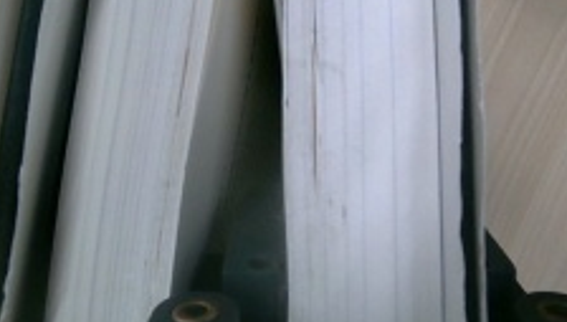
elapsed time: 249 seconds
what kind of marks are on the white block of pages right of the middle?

thin dark streaks and faint lines

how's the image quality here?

it's soft, grainy and a bit blurry.

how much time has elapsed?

249 seconds

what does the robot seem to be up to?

reaching in to handle books

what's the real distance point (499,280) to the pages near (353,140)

~3 centimetres

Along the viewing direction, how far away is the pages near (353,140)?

~8 centimetres

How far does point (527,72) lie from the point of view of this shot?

~26 centimetres

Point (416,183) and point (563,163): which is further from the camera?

point (563,163)

